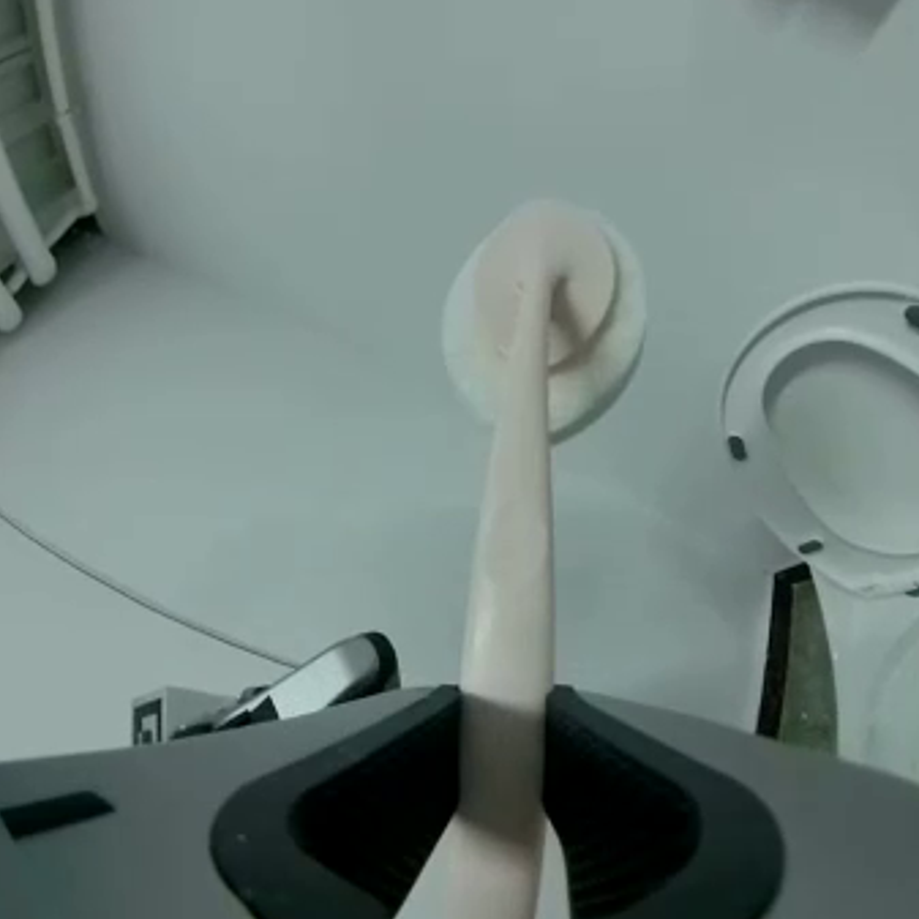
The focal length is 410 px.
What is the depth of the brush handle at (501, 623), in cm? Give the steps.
Real size ≈ 2.3 cm
Opposite edges: (467, 621), (551, 626)
Size in the image = sqrt((551 - 467)^2 + (626 - 621)^2) = 84 px
Depth = focal length * real size / size in the image = 410 * 2.3 / 84 = 11.2 cm
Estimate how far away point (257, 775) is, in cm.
5.6
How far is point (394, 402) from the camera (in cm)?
103.4
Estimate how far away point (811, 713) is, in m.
0.833
